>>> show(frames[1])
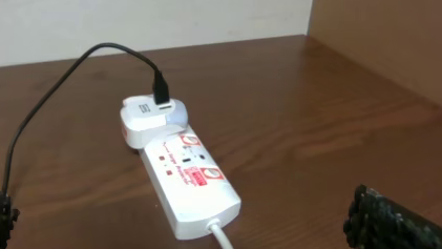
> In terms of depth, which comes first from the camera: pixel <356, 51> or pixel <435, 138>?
Pixel <435, 138>
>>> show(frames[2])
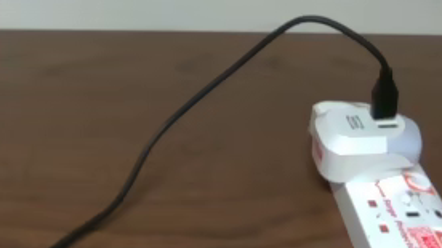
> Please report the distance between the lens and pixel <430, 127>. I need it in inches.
~18.0 inches
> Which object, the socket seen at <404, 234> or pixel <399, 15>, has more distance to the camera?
Pixel <399, 15>
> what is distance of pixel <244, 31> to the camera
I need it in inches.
~24.5 inches
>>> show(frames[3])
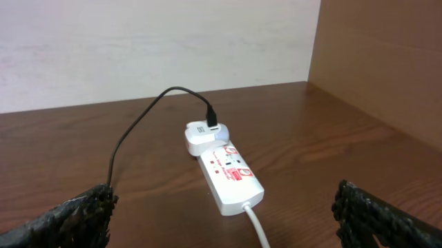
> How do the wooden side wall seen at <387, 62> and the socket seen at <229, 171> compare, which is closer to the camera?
The socket
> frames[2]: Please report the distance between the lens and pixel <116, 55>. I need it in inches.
~22.2 inches
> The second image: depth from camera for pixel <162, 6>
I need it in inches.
~23.7 inches
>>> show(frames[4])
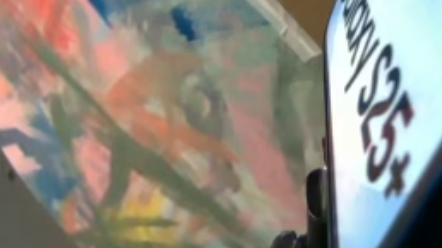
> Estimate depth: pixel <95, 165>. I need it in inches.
~48.4 inches
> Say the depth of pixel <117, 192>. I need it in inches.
~49.5 inches
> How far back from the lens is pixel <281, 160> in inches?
~40.1 inches
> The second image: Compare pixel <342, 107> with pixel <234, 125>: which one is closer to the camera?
Pixel <342, 107>
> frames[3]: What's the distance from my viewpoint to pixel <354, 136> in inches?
~17.8 inches
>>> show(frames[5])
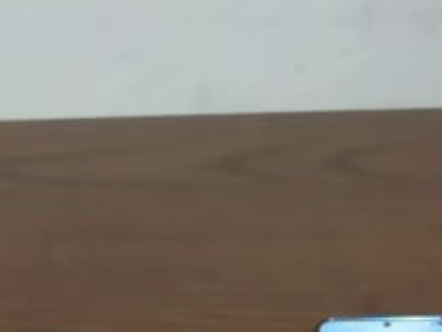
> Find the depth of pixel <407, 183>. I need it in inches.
~19.2 inches
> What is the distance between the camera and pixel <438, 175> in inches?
~19.4 inches
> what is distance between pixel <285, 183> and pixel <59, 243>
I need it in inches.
~6.6 inches
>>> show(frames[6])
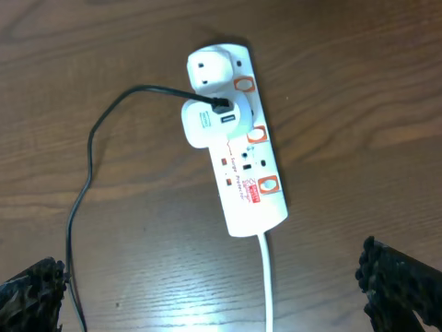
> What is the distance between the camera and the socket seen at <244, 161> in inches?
~12.5 inches
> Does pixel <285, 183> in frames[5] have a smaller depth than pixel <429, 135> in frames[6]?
No
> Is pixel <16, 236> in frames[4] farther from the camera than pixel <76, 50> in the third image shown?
No
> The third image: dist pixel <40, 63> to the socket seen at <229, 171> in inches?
~18.9 inches
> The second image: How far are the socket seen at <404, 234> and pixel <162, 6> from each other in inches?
~15.6 inches
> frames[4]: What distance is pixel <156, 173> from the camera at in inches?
~46.1 inches
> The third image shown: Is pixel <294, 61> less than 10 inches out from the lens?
No
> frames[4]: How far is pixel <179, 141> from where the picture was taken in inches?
~42.9 inches
